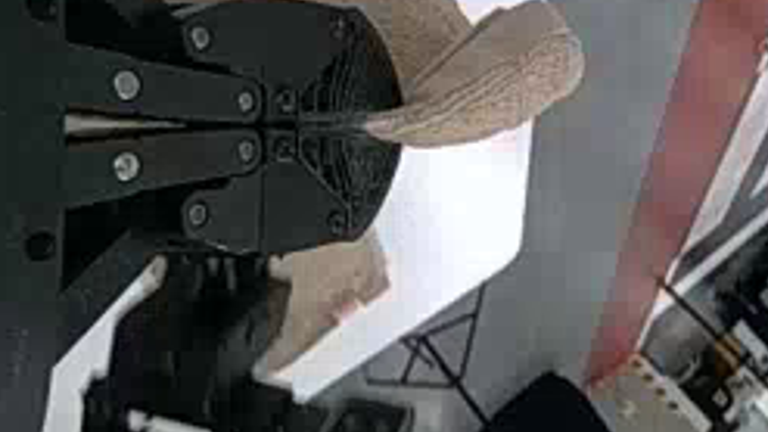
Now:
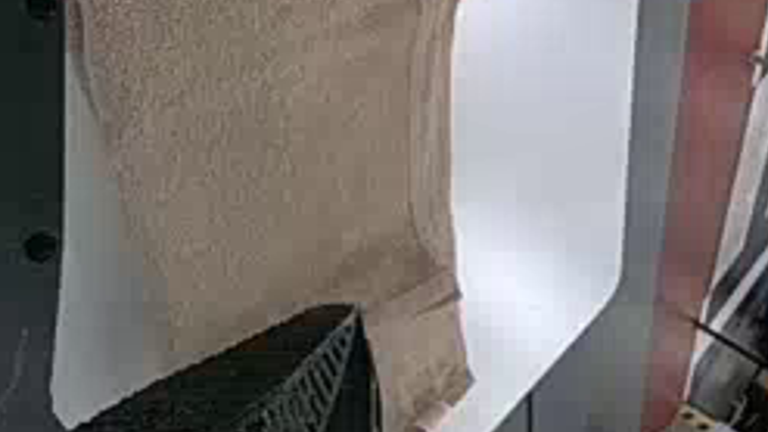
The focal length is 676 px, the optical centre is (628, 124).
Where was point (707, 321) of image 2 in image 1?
[672, 282]
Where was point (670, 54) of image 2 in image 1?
[675, 27]
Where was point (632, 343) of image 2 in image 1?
[592, 287]
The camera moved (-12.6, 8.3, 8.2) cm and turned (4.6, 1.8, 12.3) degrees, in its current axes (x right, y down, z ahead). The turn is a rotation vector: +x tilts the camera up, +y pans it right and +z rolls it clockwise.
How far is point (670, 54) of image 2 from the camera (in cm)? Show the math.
In image 1: (675, 27)
Lens distortion: small
Without the rotation = (675, 27) rotated by (-4.6, -1.8, -12.3) degrees = (638, 76)
Disparity in x = 638 − 670 = -32 px
Pixels from centre = 638 − 628 = 10 px
Depth = (focal length × move right − pixels from centre × move ahead) ÷ disparity = (676 × (-12.6) − 10 × 8.2) ÷ (-32) = (-8517.6 − 82) ÷ (-32) = -8599.6 ÷ (-32) = 268.7 cm
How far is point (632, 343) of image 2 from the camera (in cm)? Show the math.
In image 1: (592, 287)
Lens distortion: small
Without the rotation = (592, 287) rotated by (-4.6, -1.8, -12.3) degrees = (612, 352)
Disparity in x = 612 − 632 = -20 px
Pixels from centre = 612 − 628 = -16 px
Depth = (focal length × move right − pixels from centre × move ahead) ÷ disparity = (676 × (-12.6) − (-16) × 8.2) ÷ (-20) = (-8517.6 − (-131.2)) ÷ (-20) = -8386.4 ÷ (-20) = 419.3 cm
